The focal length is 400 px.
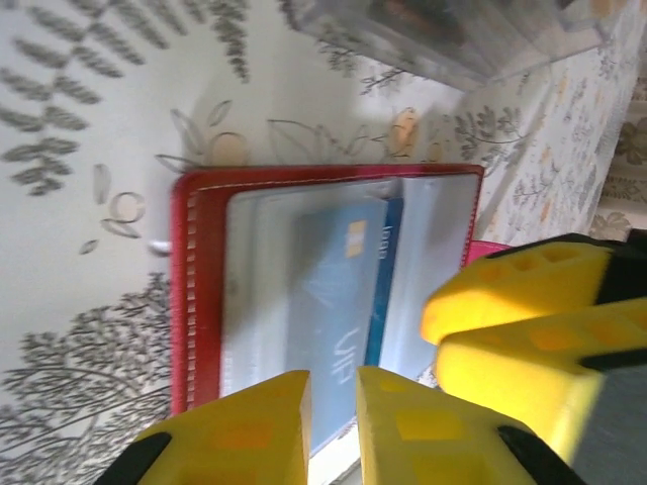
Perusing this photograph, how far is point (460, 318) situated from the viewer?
0.440ft

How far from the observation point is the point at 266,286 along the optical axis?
3.83 inches

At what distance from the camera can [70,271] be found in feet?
0.232

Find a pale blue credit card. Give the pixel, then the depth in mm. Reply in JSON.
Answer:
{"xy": [334, 293], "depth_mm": 118}

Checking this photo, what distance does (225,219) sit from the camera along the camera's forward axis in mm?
85

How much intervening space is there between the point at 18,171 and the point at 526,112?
0.245 m

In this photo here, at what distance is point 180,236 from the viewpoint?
8.0cm

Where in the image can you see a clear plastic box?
(454,30)

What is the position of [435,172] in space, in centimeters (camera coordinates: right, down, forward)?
(4.3, -2.8, 15.6)

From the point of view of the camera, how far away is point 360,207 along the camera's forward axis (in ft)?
0.384

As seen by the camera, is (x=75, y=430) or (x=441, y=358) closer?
(x=75, y=430)

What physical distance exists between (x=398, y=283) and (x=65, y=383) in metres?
0.106

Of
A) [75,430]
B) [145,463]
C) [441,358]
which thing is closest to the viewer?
[145,463]

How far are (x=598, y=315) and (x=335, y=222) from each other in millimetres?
74

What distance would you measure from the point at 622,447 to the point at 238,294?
95mm

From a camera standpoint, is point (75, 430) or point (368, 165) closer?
point (75, 430)

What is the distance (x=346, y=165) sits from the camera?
11.7 cm

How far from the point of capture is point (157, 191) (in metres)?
0.079

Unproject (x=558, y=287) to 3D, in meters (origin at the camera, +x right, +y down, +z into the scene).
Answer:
(0.077, 0.015, 0.129)
